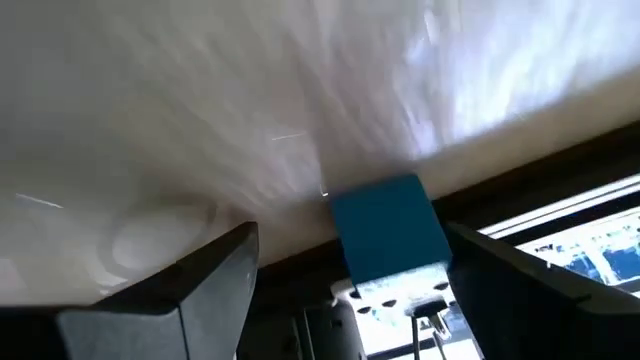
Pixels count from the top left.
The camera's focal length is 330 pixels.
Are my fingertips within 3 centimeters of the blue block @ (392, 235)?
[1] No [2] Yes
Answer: 2
